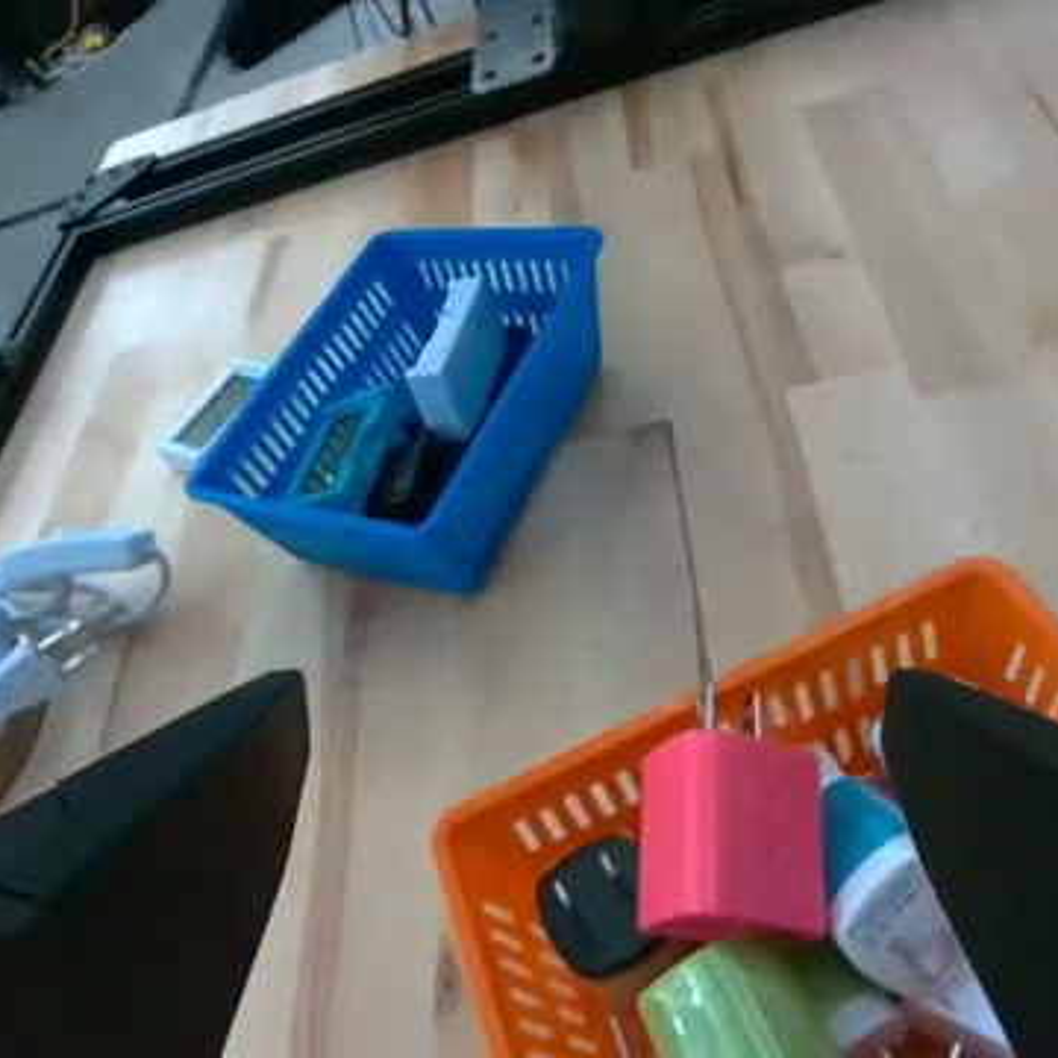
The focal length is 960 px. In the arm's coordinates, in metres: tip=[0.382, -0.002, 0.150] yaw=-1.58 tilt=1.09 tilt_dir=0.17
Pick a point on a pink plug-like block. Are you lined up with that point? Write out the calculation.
Pink plug-like block: at (733, 789)
Spot straight below the gripper: (739, 965)
Offset right in the image ≈ 0.005 m
Offset up in the image ≈ 0.031 m
Image right, in the arm's axes = (cos(yaw), sin(yaw)) = (cos(-1.58), sin(-1.58)) = (-0.009, -1.000)
Image up, in the arm's axes = (-sin(yaw), cos(yaw)) = (1.000, -0.009)
Move = offset right × image right + offset up × image up = 0.005 × (-0.009, -1.000) + 0.031 × (1.000, -0.009) = (0.031, -0.005) m
New position = tip + move = (0.382, -0.002) + (0.031, -0.005) = (0.413, -0.007) m
Distance to move = √(0.031² + (-0.005)²) = 0.031 m
Lined up (within 0.02 m)? 0.031 ≥ 0.02, so no
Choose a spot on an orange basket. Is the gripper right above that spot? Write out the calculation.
Orange basket: at (962, 627)
Spot straight below the gripper: (739, 965)
Offset right in the image ≈ 0.063 m
Offset up in the image ≈ 0.078 m
Image right, in the arm's axes = (cos(yaw), sin(yaw)) = (cos(-1.58), sin(-1.58)) = (-0.009, -1.000)
Image up, in the arm's axes = (-sin(yaw), cos(yaw)) = (1.000, -0.009)
Move = offset right × image right + offset up × image up = 0.063 × (-0.009, -1.000) + 0.078 × (1.000, -0.009) = (0.077, -0.064) m
New position = tip + move = (0.382, -0.002) + (0.077, -0.064) = (0.459, -0.066) m
Distance to move = √(0.077² + (-0.064)²) = 0.100 m
Lined up (within 0.02 m)? 0.100 ≥ 0.02, so no
